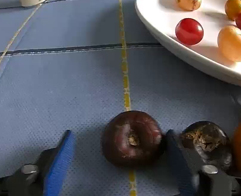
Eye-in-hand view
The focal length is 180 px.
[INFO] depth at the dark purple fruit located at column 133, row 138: 12 cm
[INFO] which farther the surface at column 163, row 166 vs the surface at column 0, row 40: the surface at column 0, row 40
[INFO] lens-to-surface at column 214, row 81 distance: 17 cm
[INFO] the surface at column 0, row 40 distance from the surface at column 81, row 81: 17 cm
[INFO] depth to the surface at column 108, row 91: 17 cm
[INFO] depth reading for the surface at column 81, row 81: 17 cm
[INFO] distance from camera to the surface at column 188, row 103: 16 cm
